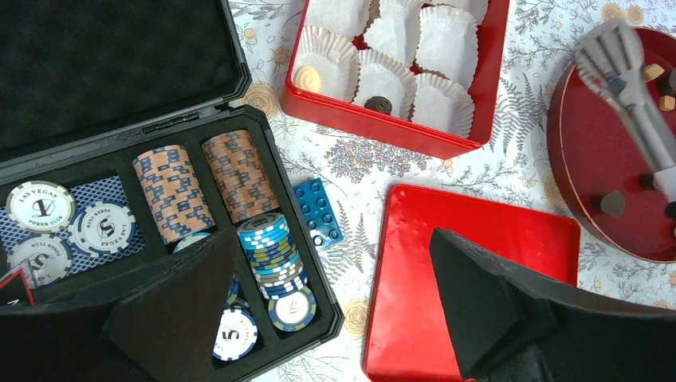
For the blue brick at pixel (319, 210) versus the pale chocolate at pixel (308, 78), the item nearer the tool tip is the blue brick.
